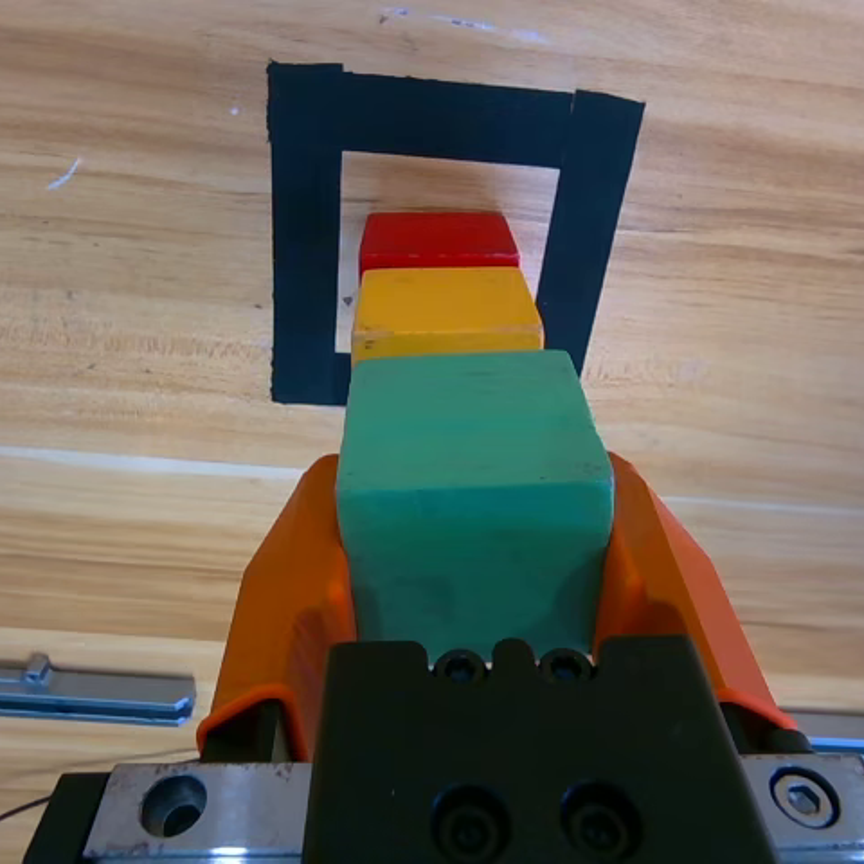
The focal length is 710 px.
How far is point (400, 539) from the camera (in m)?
0.110
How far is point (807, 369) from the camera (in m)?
0.236
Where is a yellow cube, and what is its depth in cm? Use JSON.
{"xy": [445, 312], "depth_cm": 15.0}
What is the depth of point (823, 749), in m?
0.315
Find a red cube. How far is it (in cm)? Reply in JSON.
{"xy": [440, 240], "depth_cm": 18.5}
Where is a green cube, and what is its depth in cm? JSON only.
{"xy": [468, 488], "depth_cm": 10.5}
